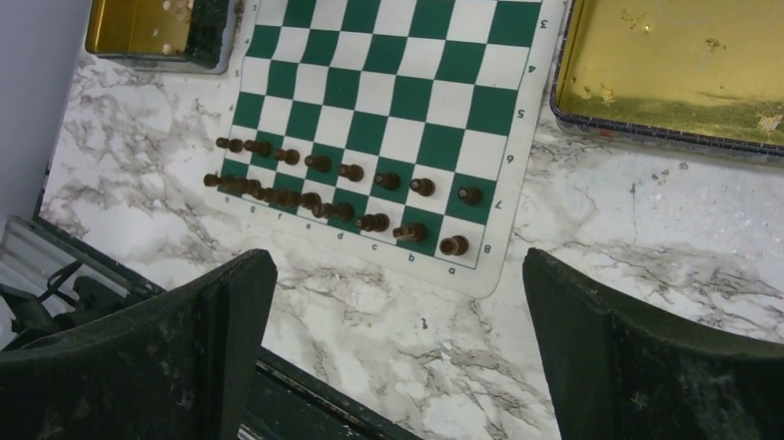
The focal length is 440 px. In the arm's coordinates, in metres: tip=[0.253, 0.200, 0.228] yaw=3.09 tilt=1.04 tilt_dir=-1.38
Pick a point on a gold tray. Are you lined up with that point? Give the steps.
Gold tray: pixel (699, 50)
Spot straight below the gripper: (512, 255)
Offset right in the picture ~ 0.137 m
Offset up in the picture ~ 0.140 m
Picture right, in the arm's axes = (cos(yaw), sin(yaw)) = (cos(3.09), sin(3.09)) = (-0.999, 0.052)
Picture up, in the arm's axes = (-sin(yaw), cos(yaw)) = (-0.052, -0.999)
Move = offset right * picture right + offset up * picture up = 0.137 * (-0.999, 0.052) + 0.140 * (-0.052, -0.999) = (-0.144, -0.133) m
Target = tip + move = (0.253, 0.200) + (-0.144, -0.133) = (0.109, 0.067) m
Length of the move = sqrt((-0.144)**2 + (-0.133)**2) = 0.196 m
Lined up (within 0.02 m)? 0.196 >= 0.02, so no
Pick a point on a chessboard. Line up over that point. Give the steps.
Chessboard: pixel (373, 153)
Spot straight below the gripper: (512, 255)
Offset right in the picture ~ -0.121 m
Offset up in the picture ~ 0.095 m
Picture right, in the arm's axes = (cos(yaw), sin(yaw)) = (cos(3.09), sin(3.09)) = (-0.999, 0.052)
Picture up, in the arm's axes = (-sin(yaw), cos(yaw)) = (-0.052, -0.999)
Move = offset right * picture right + offset up * picture up = -0.121 * (-0.999, 0.052) + 0.095 * (-0.052, -0.999) = (0.116, -0.101) m
Target = tip + move = (0.253, 0.200) + (0.116, -0.101) = (0.369, 0.099) m
Length of the move = sqrt(0.116**2 + (-0.101)**2) = 0.154 m
Already lined up (within 0.02 m)? 0.154 >= 0.02, so no
